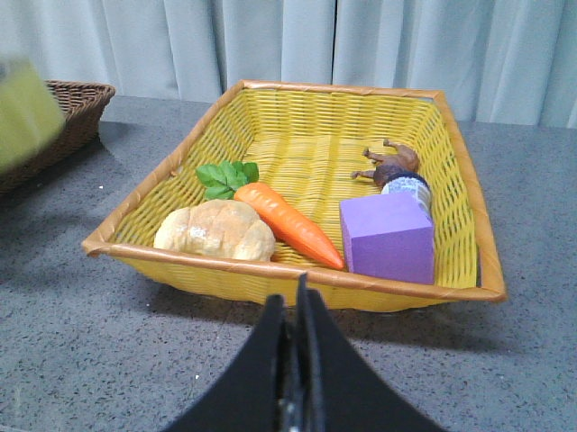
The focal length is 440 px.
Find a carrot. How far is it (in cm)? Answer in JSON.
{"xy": [289, 224], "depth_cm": 39.8}
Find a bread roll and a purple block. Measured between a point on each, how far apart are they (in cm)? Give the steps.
Bread roll: at (215, 233), depth ≈ 35.4 cm
Purple block: at (385, 238), depth ≈ 32.5 cm
Difference in the image plane ≈ 12.9 cm
Depth difference = 35.4 − 32.5 = 2.9 cm
Total distance = √(difference in the image plane² + depth difference²) = √(12.9² + 2.9²) = 13.2 cm
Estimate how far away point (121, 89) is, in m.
0.84
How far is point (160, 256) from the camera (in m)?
0.31
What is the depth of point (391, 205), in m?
0.36
